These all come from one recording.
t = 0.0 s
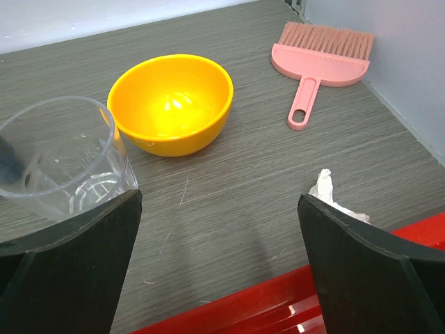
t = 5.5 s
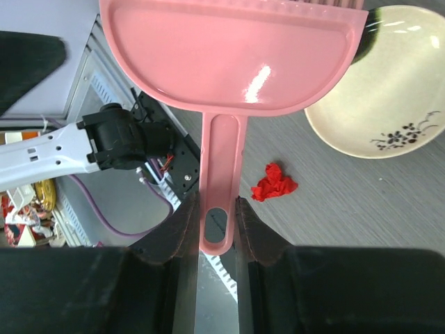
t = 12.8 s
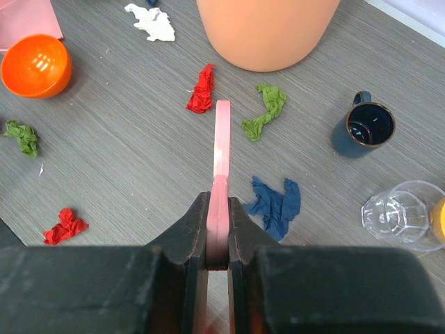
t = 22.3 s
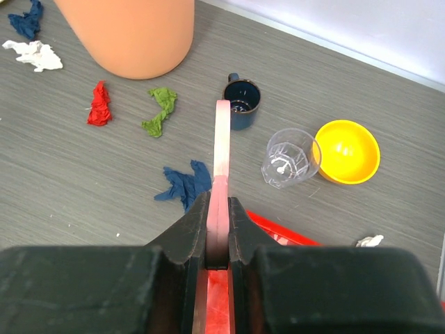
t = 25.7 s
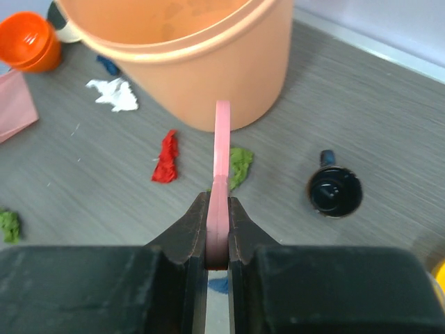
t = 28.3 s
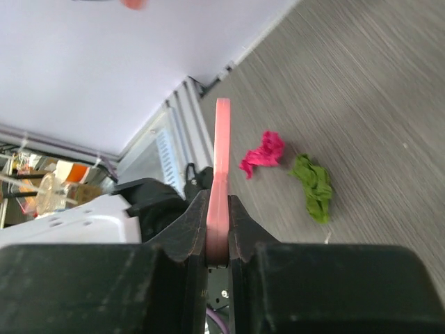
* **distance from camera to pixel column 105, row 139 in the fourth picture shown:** 0.482 m
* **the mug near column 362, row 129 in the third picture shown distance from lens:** 0.413 m
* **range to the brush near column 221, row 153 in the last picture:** 0.164 m
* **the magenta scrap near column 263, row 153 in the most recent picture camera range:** 0.357 m
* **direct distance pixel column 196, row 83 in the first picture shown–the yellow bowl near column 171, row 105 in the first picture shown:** 0.035 m
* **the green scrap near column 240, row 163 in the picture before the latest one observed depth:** 0.417 m
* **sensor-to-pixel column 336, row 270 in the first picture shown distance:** 0.100 m
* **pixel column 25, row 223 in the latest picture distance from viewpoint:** 0.255 m
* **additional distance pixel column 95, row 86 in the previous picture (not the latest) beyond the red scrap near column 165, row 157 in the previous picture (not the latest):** 0.082 m
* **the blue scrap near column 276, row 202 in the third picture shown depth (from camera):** 0.411 m
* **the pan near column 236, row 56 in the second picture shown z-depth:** 0.120 m
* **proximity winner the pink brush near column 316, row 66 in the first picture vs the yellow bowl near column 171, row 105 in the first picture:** the yellow bowl
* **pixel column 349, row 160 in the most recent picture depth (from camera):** 0.295 m
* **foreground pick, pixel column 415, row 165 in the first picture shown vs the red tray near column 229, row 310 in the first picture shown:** the red tray near column 229, row 310 in the first picture shown
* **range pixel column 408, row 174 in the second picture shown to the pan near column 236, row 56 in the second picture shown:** 0.260 m
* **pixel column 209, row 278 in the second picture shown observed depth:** 0.479 m
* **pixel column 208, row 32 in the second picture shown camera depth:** 0.116 m
